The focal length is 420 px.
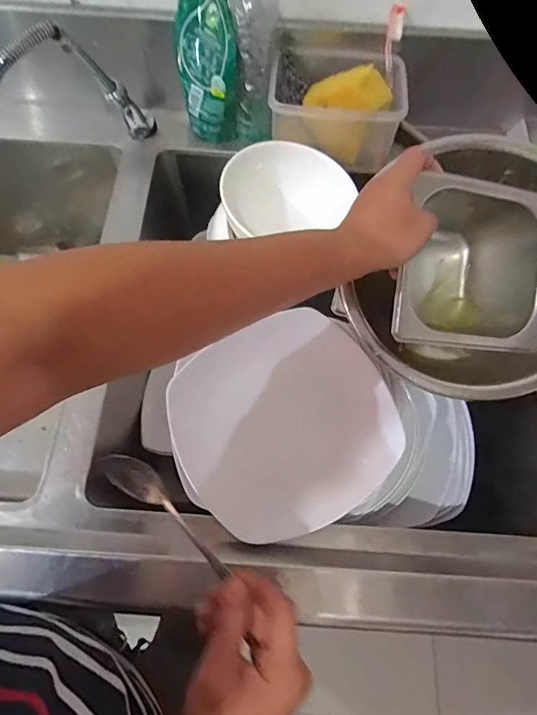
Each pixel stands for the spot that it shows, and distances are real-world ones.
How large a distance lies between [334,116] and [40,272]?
46.2 centimetres

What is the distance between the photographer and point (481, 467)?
640 mm

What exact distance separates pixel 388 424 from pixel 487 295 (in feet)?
0.665

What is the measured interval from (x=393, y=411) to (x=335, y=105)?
1.281 feet

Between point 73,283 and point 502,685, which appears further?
point 502,685

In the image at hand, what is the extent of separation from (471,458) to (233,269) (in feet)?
1.356

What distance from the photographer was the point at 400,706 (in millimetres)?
1160

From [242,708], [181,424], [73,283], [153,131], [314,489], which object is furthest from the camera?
[153,131]

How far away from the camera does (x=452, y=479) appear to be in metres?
0.519

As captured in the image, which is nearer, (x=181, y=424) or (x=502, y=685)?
(x=181, y=424)

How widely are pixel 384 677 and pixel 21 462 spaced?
3.694ft

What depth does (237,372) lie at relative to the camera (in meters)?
0.506

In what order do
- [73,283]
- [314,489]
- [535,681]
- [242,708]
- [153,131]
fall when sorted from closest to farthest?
[73,283] → [242,708] → [314,489] → [153,131] → [535,681]

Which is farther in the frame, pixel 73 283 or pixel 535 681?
pixel 535 681

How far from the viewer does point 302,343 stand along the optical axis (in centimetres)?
50.5

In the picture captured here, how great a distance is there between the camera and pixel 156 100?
2.174 feet

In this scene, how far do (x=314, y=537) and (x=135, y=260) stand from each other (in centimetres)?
32.9

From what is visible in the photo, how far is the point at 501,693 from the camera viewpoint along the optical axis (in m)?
1.266

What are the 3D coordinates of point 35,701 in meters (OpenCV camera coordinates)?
(-0.141, 0.208, 0.256)

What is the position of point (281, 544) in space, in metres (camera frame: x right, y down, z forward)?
(0.013, 0.187, 0.424)

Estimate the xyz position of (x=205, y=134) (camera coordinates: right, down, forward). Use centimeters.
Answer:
(-9.3, -33.1, 62.8)

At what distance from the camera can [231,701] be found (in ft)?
0.906

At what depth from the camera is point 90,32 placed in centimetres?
60.9
